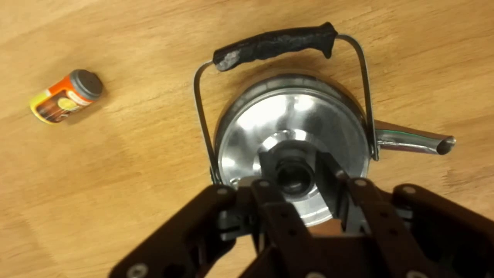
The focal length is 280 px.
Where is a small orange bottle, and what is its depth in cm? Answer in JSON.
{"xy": [67, 97], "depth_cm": 23.1}
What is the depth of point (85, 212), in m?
0.30
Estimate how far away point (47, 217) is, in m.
0.31
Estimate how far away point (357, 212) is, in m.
0.11
